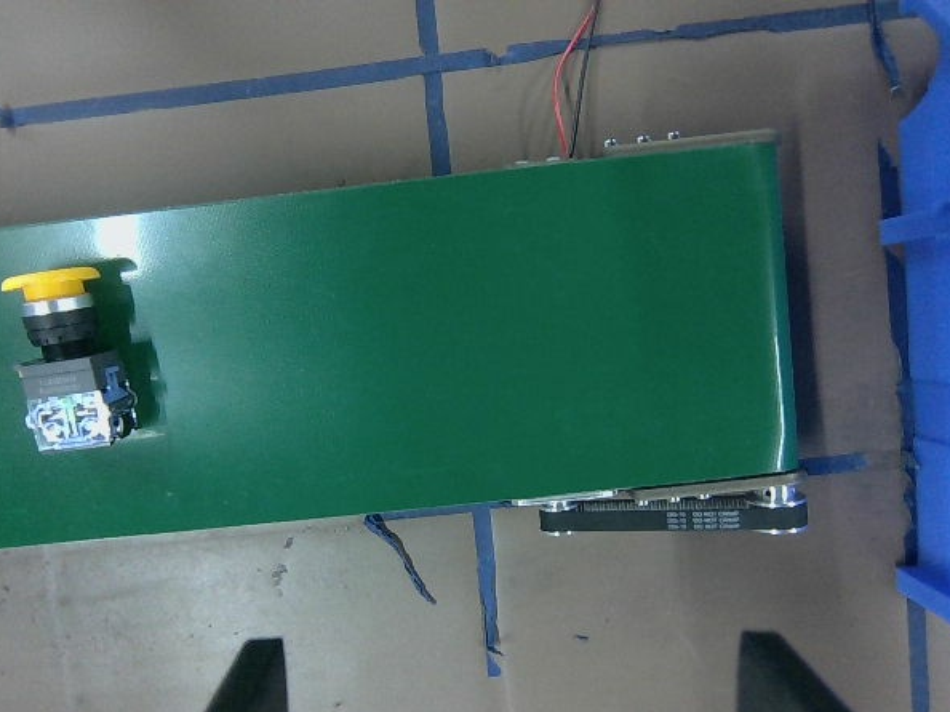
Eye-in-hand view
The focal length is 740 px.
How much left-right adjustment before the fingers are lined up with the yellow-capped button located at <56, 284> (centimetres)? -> From here, 18.8 centimetres to the left.
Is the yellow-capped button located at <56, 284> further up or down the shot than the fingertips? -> The yellow-capped button located at <56, 284> is further up in the shot.
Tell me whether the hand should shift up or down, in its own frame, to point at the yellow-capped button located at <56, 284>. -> Go up.
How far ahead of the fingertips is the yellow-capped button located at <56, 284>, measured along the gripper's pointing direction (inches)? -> 7.1 inches or so.
